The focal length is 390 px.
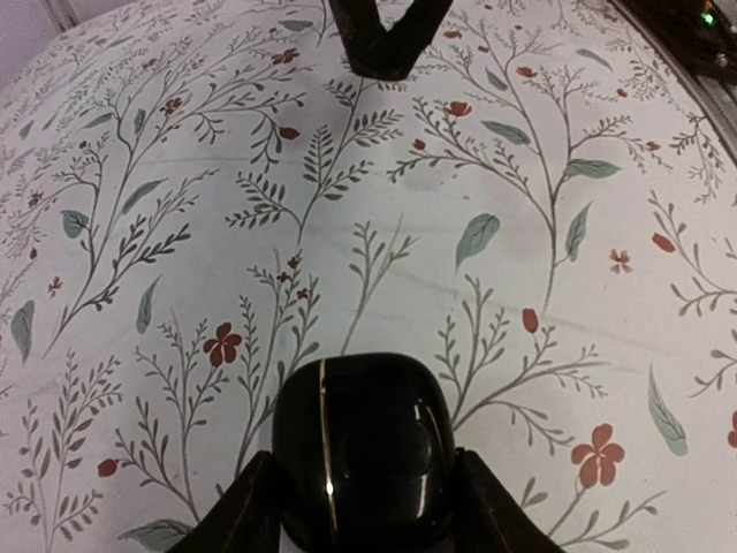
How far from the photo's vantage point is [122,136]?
0.196 metres

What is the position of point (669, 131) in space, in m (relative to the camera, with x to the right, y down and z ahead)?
(0.159, -0.073, 0.154)

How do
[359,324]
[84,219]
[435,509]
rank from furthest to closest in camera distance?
[84,219], [359,324], [435,509]

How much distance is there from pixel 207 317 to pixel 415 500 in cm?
9.2

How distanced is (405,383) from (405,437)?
0.043ft

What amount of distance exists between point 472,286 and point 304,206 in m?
0.070

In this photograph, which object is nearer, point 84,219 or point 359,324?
point 359,324

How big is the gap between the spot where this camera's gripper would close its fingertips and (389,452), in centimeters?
2.0

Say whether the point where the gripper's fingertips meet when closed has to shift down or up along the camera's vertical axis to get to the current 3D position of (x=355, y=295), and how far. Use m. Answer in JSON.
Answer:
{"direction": "up", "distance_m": 0.044}

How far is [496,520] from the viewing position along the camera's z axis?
0.060 metres

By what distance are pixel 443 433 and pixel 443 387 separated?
0.027m

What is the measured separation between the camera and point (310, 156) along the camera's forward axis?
163 millimetres

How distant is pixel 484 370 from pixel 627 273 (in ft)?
0.216

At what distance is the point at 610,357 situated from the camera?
0.348ft

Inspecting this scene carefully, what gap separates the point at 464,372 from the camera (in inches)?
4.35

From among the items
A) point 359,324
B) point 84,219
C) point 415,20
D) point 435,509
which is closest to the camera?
point 435,509

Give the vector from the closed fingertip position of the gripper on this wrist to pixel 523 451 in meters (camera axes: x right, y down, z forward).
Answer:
(0.044, -0.001, 0.003)

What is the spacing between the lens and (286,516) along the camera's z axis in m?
0.069

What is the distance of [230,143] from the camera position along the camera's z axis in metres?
0.175

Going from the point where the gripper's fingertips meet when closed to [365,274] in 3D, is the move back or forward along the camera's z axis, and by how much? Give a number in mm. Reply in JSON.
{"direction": "forward", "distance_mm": 37}

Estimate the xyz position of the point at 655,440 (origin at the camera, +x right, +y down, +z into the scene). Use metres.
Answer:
(0.089, 0.052, 0.090)

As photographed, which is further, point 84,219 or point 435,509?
point 84,219

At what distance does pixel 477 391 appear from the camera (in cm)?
10.7

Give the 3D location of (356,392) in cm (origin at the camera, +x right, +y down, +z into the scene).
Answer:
(-0.2, 2.8, 8.8)

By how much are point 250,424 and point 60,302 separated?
11.2 cm

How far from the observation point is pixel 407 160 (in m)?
0.156

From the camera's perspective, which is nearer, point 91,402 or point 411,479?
point 411,479
